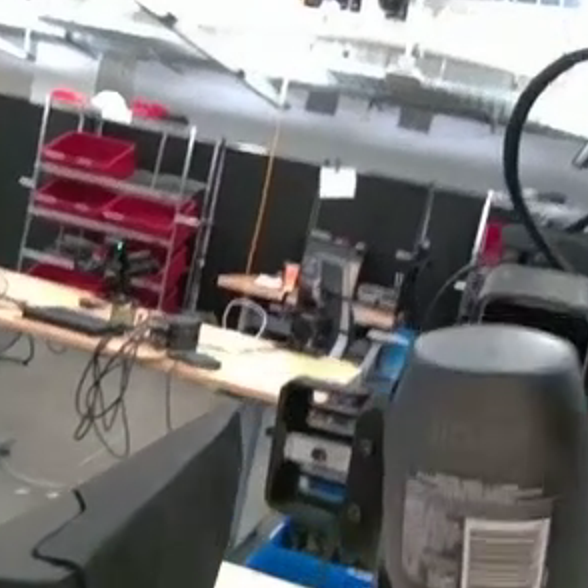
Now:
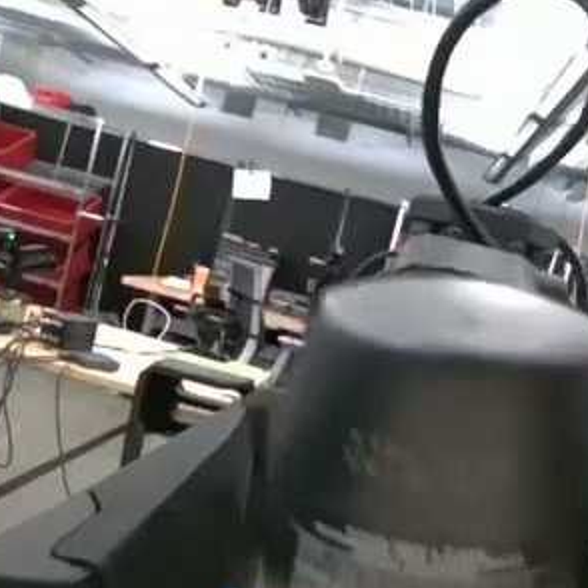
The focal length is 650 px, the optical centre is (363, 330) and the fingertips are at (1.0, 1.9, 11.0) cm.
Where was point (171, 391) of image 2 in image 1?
[304, 401]
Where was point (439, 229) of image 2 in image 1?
[523, 257]
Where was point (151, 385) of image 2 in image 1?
[290, 396]
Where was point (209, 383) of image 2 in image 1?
[333, 393]
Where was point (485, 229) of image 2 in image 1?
[563, 258]
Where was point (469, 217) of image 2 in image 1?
[549, 248]
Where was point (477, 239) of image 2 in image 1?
[555, 265]
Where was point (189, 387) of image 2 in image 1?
[318, 397]
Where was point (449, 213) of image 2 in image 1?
[531, 244]
